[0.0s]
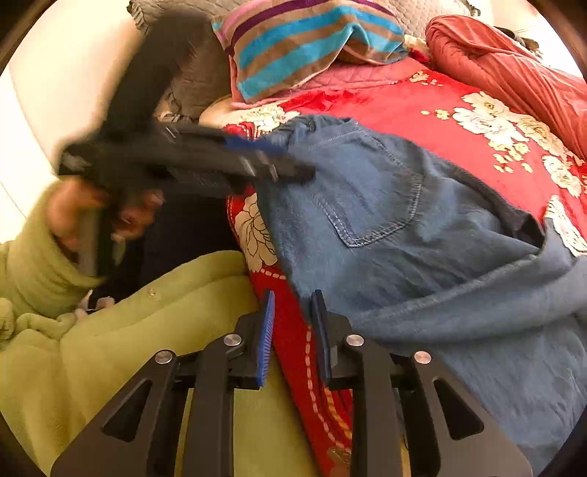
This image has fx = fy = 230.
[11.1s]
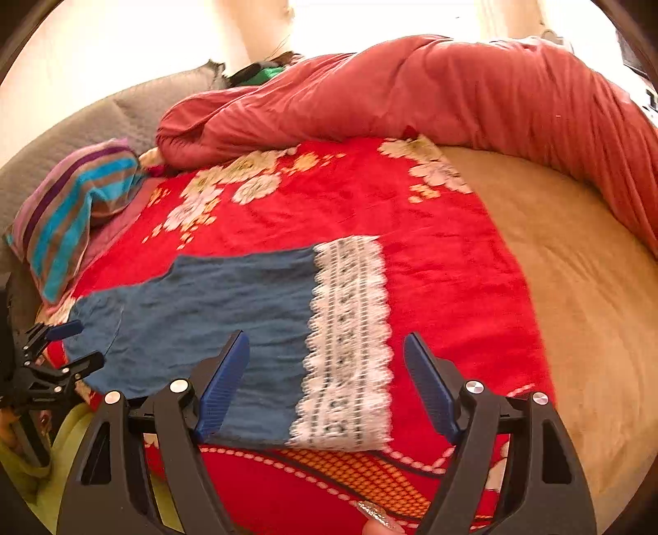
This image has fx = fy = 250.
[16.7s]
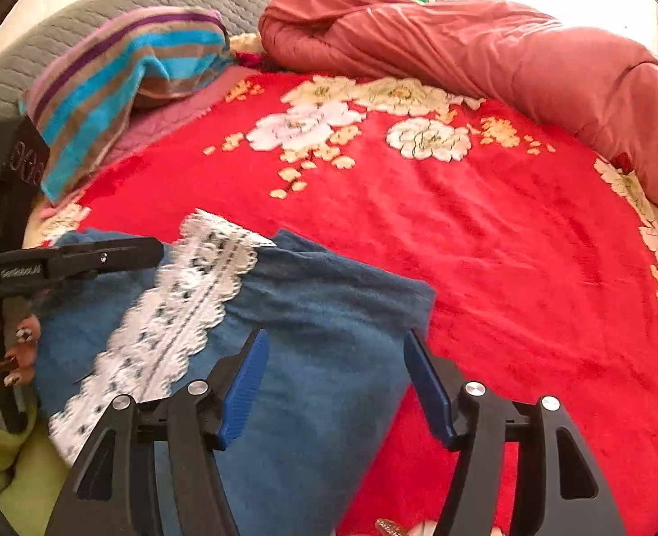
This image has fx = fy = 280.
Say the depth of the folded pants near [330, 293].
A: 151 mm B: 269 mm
A
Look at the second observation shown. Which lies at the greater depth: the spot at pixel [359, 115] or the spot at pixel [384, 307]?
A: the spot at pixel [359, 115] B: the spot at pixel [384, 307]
A
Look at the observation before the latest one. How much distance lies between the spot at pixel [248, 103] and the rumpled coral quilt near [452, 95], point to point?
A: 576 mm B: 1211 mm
A
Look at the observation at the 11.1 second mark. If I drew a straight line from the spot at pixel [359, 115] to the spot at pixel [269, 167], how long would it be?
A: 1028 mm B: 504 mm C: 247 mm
C
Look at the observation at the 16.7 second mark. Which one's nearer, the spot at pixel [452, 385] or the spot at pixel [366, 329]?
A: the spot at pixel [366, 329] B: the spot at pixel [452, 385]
B
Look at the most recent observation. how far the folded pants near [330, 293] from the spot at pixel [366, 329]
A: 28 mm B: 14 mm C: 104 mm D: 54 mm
A
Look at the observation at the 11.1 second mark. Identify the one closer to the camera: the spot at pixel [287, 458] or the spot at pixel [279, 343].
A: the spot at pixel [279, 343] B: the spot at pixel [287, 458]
B
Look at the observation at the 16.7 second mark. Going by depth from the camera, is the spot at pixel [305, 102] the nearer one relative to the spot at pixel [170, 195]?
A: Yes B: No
B
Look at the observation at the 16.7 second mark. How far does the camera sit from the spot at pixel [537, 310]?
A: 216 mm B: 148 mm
B
